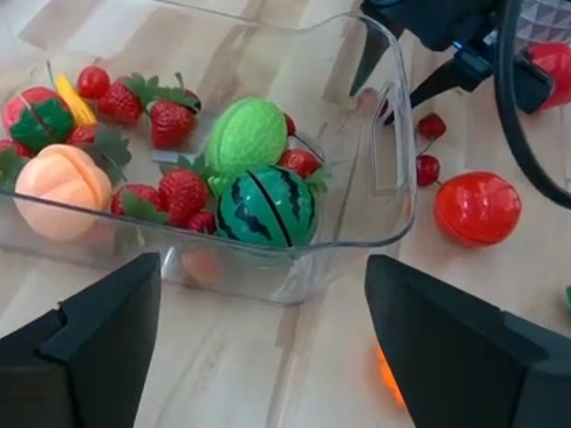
- If a spotlight sweeping sideways lit the orange toy fruit at (478, 205) first and then the green fruit at (250, 131), which way was it moving, right or left? Answer in JSON.
- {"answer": "left"}
- If this photo were turned upside down, would the orange toy fruit at (478, 205) show up to the right or left of the green fruit at (250, 131)? Answer in JSON.
- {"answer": "left"}
